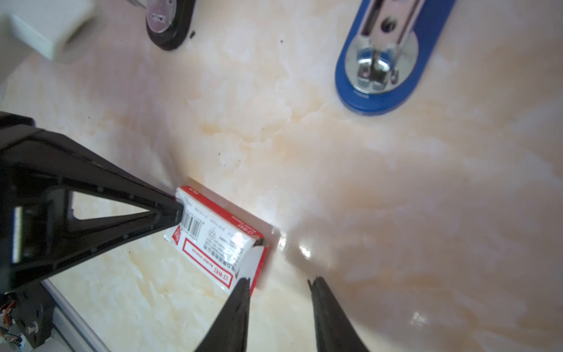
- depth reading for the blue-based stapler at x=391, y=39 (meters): 0.068
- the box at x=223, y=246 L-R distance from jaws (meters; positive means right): -0.033
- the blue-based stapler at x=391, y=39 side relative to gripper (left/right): right
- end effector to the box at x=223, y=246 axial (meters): 0.030
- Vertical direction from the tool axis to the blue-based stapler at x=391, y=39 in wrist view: up
